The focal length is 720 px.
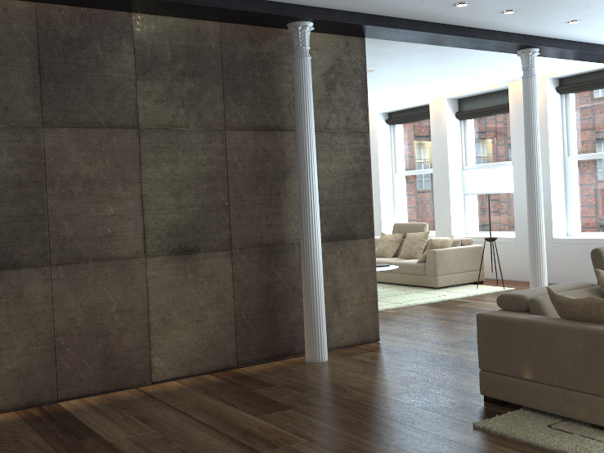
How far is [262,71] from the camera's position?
6.25 metres

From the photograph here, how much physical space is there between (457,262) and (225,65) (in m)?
5.77

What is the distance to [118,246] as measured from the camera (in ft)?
18.3

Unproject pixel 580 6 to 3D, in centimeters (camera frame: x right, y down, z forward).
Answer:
(249, -197, 641)

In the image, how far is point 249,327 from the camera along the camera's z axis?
618cm

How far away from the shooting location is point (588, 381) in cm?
405

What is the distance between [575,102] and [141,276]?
7.39 meters

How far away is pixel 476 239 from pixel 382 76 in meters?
3.50

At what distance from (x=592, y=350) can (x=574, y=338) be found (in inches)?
4.9

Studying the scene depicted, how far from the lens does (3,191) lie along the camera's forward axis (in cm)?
511

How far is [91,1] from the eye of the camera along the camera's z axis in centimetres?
523

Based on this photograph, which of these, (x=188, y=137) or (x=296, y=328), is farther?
(x=296, y=328)

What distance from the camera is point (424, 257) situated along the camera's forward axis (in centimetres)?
1070

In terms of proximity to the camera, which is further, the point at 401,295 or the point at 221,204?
the point at 401,295

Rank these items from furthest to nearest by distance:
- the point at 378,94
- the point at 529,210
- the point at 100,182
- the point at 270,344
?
the point at 378,94 > the point at 529,210 > the point at 270,344 > the point at 100,182

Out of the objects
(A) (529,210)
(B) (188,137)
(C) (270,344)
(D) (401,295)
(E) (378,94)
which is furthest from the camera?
(E) (378,94)

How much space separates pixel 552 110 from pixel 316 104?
529cm

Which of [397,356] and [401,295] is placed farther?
[401,295]

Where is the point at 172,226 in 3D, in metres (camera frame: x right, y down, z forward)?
(-1.03, 0.00, 5.80)

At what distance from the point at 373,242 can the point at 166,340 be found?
223 cm

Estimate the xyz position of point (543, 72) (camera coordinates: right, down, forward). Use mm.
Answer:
(3339, -2127, 9919)

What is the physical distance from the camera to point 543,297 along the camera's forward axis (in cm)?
463

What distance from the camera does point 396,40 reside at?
7.00 meters
